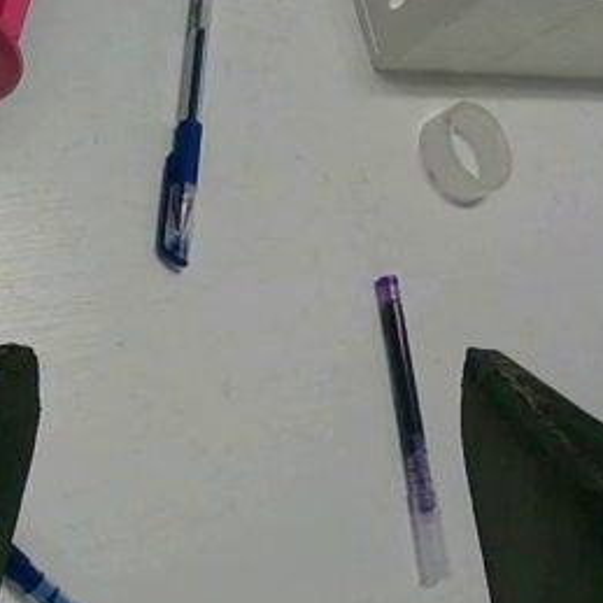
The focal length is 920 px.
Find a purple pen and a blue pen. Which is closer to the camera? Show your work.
Purple pen: pixel (392, 313), depth: about 43.9 cm
Blue pen: pixel (180, 180), depth: about 38.7 cm
Comparison: 38.7 < 43.9
Closer to the camera: blue pen
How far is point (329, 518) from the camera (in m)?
0.39
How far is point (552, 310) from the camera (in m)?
0.52
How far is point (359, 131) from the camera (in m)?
0.47
